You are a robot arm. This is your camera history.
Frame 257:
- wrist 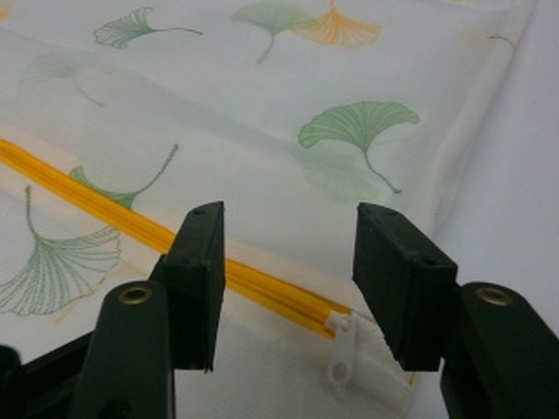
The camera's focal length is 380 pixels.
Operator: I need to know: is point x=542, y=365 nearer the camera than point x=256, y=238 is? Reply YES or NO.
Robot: YES
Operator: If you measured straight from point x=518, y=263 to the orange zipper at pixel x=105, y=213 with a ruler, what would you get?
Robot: 17.5 centimeters
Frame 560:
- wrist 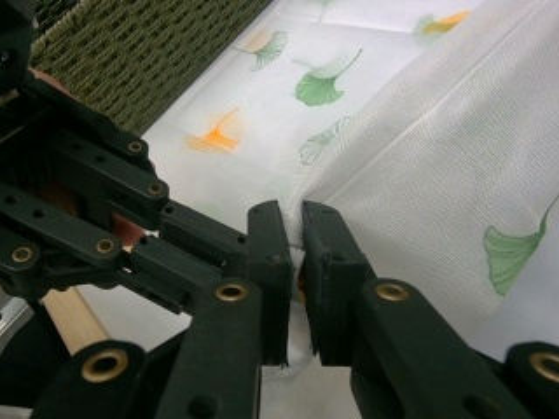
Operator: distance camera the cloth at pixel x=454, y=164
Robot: 12.4 centimeters
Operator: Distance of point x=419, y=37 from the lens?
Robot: 29.7 centimeters
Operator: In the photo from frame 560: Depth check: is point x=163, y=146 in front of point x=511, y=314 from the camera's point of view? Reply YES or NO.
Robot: NO
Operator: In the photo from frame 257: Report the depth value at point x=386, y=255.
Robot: 8.4 centimeters
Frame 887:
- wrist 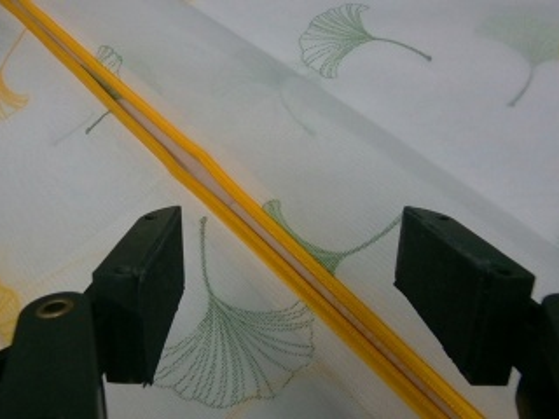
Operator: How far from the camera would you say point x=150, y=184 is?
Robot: 15.2 centimeters
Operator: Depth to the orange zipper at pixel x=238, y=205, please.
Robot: 14.5 centimeters
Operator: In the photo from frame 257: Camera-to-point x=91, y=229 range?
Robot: 15.6 centimeters
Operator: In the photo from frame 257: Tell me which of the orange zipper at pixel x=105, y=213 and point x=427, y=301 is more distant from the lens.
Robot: The orange zipper at pixel x=105, y=213
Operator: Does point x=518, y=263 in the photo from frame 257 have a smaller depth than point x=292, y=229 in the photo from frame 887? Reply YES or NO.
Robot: NO
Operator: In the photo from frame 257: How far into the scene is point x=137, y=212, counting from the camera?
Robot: 16.1 centimeters
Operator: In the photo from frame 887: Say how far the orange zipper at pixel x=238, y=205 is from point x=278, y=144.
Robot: 3.3 centimeters
